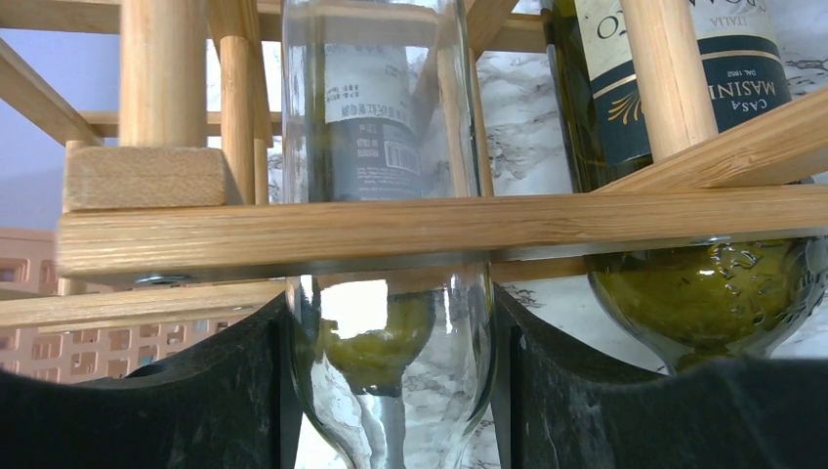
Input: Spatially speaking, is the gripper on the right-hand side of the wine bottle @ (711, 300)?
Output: No
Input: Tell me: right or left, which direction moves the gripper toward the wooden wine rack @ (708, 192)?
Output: Right
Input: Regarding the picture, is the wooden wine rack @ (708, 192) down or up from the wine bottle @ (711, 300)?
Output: Up
